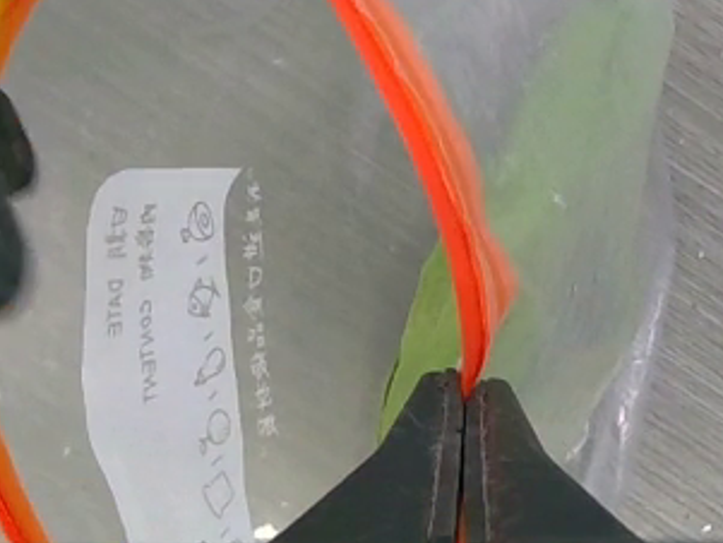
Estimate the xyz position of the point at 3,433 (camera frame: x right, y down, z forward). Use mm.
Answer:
(-136, 62, 379)

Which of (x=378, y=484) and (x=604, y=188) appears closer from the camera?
(x=378, y=484)

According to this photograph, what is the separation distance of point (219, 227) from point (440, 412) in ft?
0.87

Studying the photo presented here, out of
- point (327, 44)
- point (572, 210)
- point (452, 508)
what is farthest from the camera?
point (327, 44)

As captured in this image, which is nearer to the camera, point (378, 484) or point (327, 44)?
point (378, 484)

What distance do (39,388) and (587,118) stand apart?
0.24 meters

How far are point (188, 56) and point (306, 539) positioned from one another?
0.33m

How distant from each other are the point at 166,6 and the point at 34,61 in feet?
0.18

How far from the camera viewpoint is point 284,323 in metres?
0.37

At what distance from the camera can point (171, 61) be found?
0.39 meters

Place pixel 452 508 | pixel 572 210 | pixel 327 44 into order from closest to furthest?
pixel 452 508 → pixel 572 210 → pixel 327 44

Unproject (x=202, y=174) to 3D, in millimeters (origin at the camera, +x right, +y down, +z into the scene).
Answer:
(-61, -38, 382)

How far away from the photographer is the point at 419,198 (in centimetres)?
37.5

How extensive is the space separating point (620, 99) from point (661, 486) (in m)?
0.15

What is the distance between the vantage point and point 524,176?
1.176ft

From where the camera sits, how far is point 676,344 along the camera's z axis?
362 millimetres

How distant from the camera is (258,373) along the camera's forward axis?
373 millimetres

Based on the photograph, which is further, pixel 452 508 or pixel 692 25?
pixel 692 25

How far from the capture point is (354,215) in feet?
1.23

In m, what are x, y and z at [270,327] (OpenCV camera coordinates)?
(-0.034, 0.022, 0.375)

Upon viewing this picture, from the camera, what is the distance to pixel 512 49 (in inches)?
14.61

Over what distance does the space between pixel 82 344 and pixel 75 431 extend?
0.109 ft

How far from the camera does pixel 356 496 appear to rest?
9.7 cm
